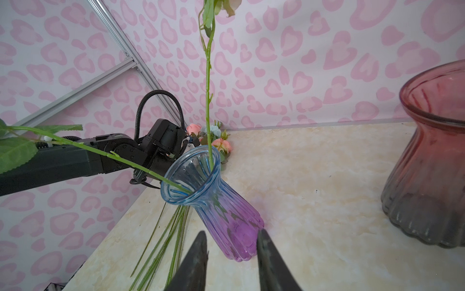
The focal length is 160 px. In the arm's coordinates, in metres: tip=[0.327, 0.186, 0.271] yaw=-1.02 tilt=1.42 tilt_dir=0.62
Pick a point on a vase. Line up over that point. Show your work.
Vase: at (423, 192)
Spot straight below the gripper: below the picture
Error right in the picture ≈ 0.188 m
Error up in the picture ≈ 0.081 m
Picture right, in the arm's axes = (cos(yaw), sin(yaw)) = (cos(-1.02), sin(-1.02)) = (0.523, -0.852)
Picture up, in the arm's axes = (-sin(yaw), cos(yaw)) = (0.852, 0.523)
Move = error right × picture right + error up × picture up = 0.188 × (0.523, -0.852) + 0.081 × (0.852, 0.523) = (0.167, -0.118) m
New position = tip + move = (0.327, 0.186) + (0.167, -0.118) = (0.494, 0.068) m
Distance to move = √(0.167² + (-0.118)²) = 0.204 m
Lined up before moving (within 0.02 m)? 0.204 ≥ 0.02, so no
